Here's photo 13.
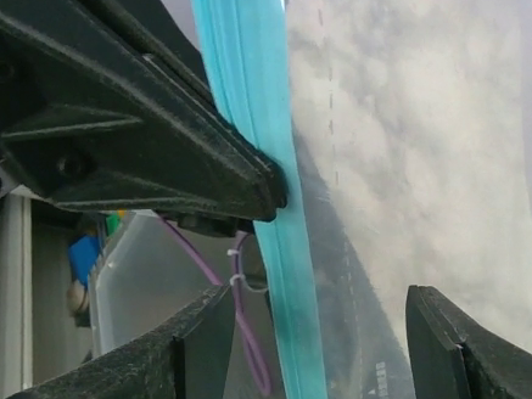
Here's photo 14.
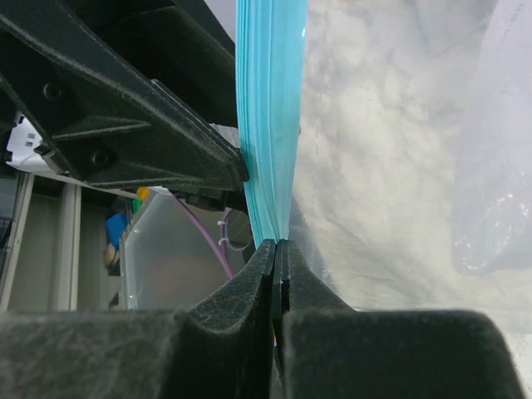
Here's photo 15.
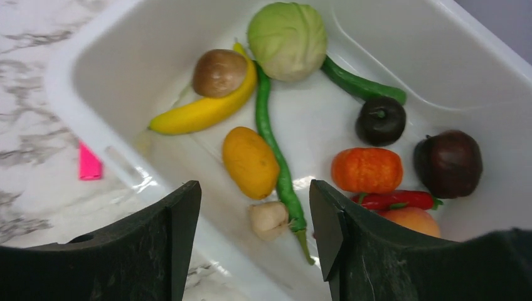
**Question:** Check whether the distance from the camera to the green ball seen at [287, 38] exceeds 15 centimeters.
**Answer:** yes

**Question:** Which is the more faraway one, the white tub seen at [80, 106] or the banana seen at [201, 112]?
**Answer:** The banana is the farther one.

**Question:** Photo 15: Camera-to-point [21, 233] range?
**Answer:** 32.5 centimeters, roughly.

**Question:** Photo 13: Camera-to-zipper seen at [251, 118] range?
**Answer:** It's roughly 11.8 centimeters from the lens.

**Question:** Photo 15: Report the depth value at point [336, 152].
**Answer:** About 37.2 centimeters from the camera.

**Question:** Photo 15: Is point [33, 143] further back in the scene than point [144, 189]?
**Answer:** yes

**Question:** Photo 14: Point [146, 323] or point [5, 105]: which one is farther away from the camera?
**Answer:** Point [5, 105] is the farther one.

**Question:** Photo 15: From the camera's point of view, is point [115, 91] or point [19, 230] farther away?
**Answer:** My answer is point [19, 230].

